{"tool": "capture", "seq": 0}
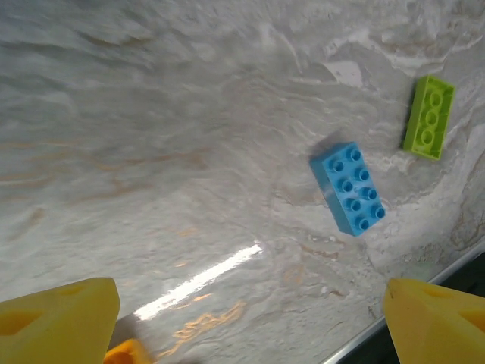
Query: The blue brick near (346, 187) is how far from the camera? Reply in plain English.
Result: Depth: 8.3 in.
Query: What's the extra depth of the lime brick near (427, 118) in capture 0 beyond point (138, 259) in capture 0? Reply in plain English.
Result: I'd say 2.3 in.
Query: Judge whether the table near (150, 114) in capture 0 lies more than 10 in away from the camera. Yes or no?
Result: No.
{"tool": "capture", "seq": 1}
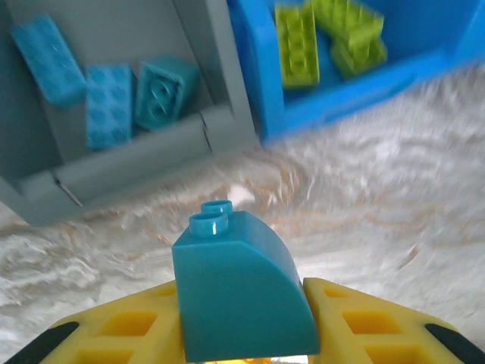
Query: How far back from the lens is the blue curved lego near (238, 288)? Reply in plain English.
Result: Around 2.7 in.
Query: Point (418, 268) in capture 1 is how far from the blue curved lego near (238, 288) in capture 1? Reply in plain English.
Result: Approximately 9.0 in.
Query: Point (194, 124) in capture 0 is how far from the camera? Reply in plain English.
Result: Looks like 7.7 in.
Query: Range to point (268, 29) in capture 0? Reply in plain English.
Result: About 8.1 in.
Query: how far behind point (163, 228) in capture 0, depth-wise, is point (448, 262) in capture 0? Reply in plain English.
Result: Point (448, 262) in capture 0 is farther by 3.3 in.
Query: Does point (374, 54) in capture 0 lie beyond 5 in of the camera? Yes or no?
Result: Yes.
